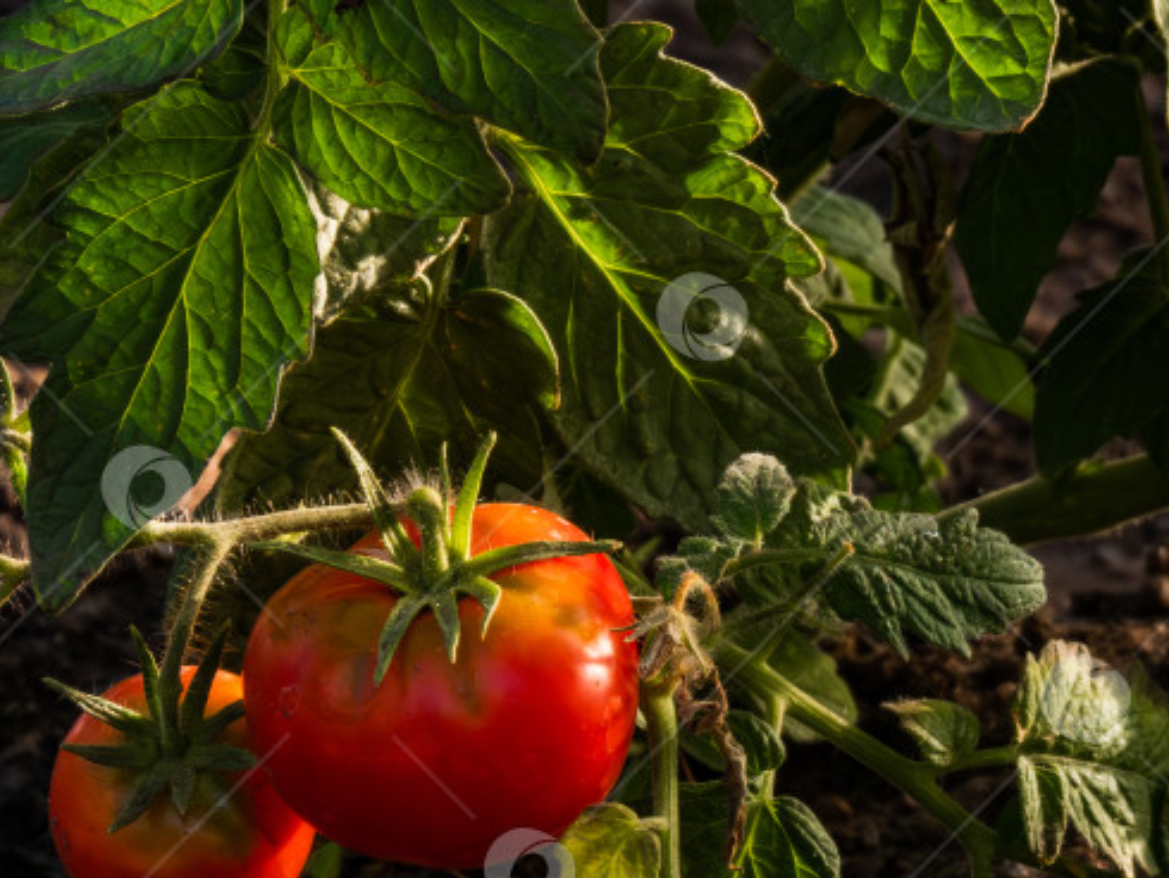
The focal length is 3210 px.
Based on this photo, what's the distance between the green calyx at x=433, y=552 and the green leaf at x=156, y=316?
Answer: 6.6 centimeters.
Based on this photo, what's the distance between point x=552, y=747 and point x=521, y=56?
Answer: 12.4 centimeters.
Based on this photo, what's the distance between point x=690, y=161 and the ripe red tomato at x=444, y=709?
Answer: 13.9 centimeters.
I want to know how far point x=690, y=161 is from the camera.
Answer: 64.4 centimeters.
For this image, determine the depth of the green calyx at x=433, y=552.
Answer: 57.7 centimeters.
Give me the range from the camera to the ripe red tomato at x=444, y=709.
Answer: 57.3 centimeters.
